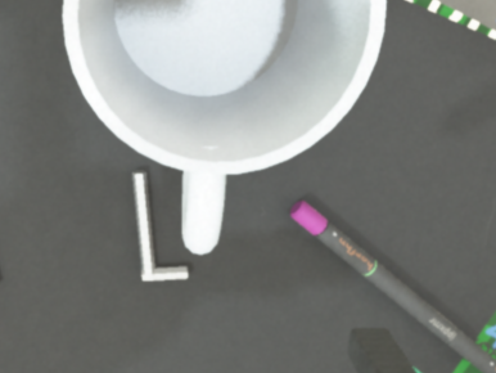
Along the approach axis only, how far from the fingertips to the hex key @ <147, 234>, in millimeters? Just the number.

79

Is the pen @ <401, 293> less than 200 millimeters from where the fingers end?

Yes

What is the depth value of the mug @ <224, 14>, in millimeters? Just the number.

193

